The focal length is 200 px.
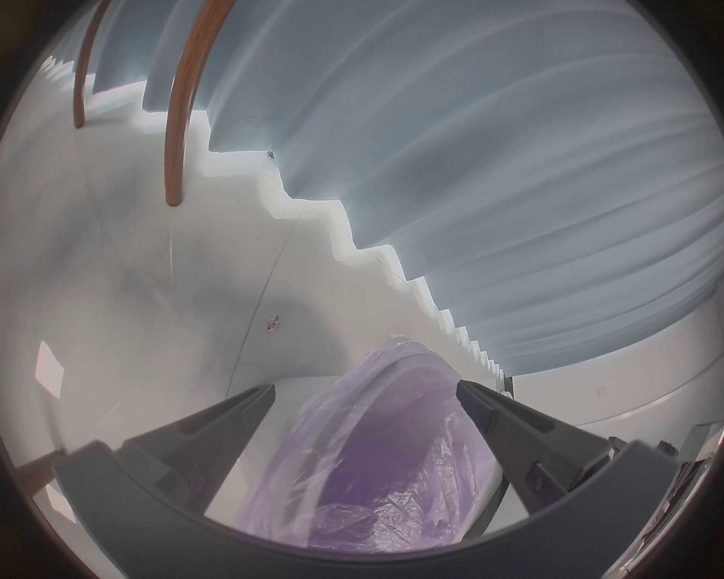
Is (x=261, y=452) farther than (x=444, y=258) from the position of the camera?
No

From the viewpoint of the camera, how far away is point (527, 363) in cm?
112.0

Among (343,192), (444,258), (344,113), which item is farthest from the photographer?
(444,258)

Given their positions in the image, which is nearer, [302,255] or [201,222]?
[201,222]

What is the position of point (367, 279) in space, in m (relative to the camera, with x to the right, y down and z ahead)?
(0.015, -0.031, 0.533)

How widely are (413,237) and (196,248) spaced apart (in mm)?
516

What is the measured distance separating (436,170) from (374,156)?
0.444 ft

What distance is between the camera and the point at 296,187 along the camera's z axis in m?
0.35

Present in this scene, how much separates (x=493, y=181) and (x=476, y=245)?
21.6 centimetres

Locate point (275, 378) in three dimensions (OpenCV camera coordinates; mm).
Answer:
(-136, 139, 279)

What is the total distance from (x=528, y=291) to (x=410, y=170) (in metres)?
0.56

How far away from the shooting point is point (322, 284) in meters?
0.41

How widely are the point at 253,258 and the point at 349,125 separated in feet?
0.98

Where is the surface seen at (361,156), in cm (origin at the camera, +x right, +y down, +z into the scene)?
(-0.1, -26.7, 34.1)

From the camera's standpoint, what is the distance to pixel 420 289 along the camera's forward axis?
728 millimetres

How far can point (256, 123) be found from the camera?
0.27 meters

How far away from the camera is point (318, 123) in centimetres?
29.0

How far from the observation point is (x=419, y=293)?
2.355 feet

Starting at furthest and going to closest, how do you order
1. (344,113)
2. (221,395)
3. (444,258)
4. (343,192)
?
(444,258) → (343,192) → (344,113) → (221,395)

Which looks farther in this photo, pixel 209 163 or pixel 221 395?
pixel 209 163

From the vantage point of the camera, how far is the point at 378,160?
0.35 metres

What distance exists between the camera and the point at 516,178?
0.30 m

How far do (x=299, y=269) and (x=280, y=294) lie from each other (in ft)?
0.23
